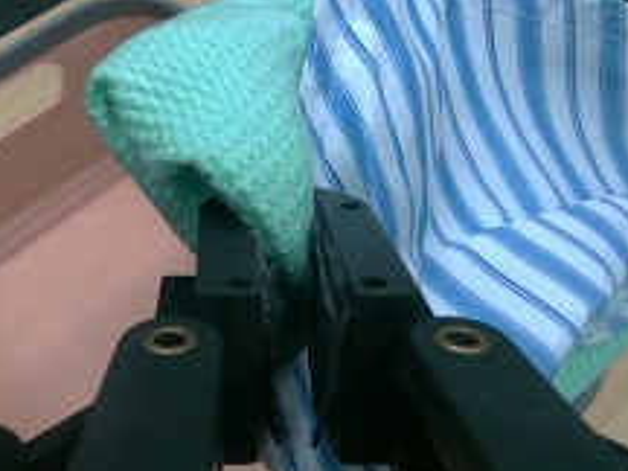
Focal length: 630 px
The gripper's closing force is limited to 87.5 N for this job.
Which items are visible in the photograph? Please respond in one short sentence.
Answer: A black gripper, green textured fabric, a blue and white striped cloth and a pinkish tray-like container are visible.
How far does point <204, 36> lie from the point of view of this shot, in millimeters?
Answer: From the viewpoint of this photo, point <204, 36> is 99 millimeters away.
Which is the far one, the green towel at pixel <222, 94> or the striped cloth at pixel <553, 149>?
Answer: Comparing the green towel at pixel <222, 94> with the striped cloth at pixel <553, 149>, the object at greater depth is the striped cloth.
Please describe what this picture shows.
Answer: A black two-fingered gripper is holding a piece of textured green fabric beside a blue and white striped cloth, above a pinkish tray-like surface.
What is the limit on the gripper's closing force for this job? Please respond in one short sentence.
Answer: The gripper's closing force is limited to 87.5 N.
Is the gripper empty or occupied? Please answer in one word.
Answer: Occupied
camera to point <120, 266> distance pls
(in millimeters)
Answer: Point <120, 266> lies at roughly 311 millimeters from the camera.
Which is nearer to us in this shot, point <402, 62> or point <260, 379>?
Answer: In the comparison between point <402, 62> and point <260, 379>, the closer to the camera is point <260, 379>.
